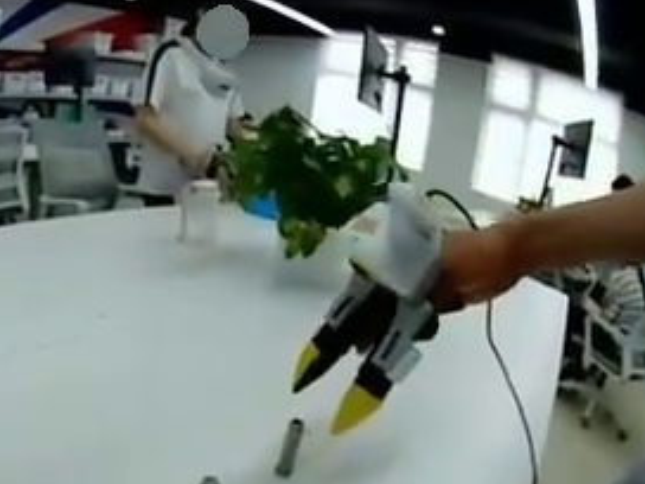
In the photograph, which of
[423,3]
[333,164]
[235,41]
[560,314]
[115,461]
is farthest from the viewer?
[423,3]

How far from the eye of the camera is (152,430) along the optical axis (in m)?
0.430

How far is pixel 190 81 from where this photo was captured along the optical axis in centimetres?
168.8

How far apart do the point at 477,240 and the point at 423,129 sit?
5.870 meters

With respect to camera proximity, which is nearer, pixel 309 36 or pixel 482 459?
pixel 482 459

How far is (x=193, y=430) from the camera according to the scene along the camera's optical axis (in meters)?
0.448

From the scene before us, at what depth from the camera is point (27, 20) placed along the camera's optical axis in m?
5.027

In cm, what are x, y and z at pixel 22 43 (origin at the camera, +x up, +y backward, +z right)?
(264.0, -495.6, -320.6)

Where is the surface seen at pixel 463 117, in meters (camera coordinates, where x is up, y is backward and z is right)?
(1.550, -5.790, 1.749)

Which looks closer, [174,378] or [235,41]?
[174,378]

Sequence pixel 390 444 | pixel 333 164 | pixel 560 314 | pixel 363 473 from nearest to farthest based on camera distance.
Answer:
pixel 363 473 → pixel 390 444 → pixel 333 164 → pixel 560 314

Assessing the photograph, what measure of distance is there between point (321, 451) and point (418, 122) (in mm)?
5940

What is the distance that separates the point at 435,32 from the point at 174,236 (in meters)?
5.612

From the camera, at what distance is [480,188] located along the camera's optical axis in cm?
566.9

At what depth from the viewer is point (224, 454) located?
426mm

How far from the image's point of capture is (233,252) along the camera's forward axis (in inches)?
44.27

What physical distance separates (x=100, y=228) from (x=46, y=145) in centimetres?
137.1

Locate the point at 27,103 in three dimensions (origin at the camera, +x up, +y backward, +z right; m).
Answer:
(1.799, -4.904, -3.118)

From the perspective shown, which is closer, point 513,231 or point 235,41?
point 513,231

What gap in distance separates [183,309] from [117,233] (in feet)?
1.547

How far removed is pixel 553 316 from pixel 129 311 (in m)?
1.206

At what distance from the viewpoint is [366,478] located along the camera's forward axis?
1.467 ft

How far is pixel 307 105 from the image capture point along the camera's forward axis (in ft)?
20.904
